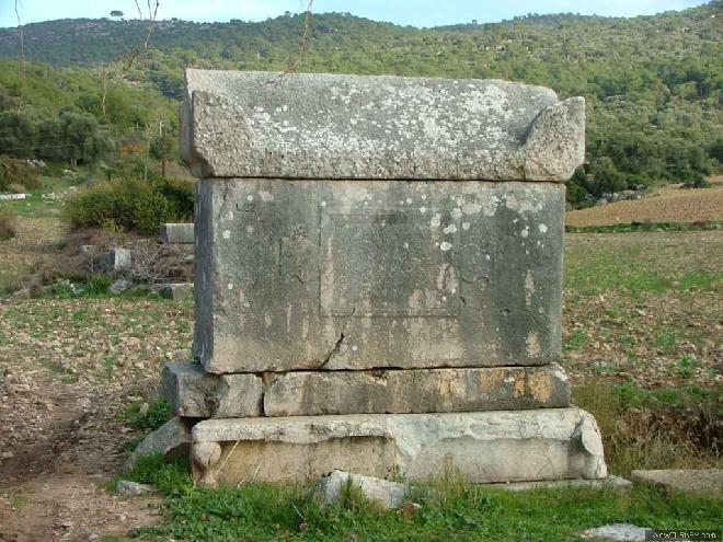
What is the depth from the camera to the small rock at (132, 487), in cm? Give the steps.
Edges: (115, 485), (154, 491)
Actual size across the view ≈ 21.5 cm
Apparent size = √((154 − 115)² + (491 − 485)²) = 39 px
Focal length ≈ 970 px
Distance from the camera = focal length × actual size ÷ apparent size = 970 × 21.5 ÷ 39 = 534.7 cm
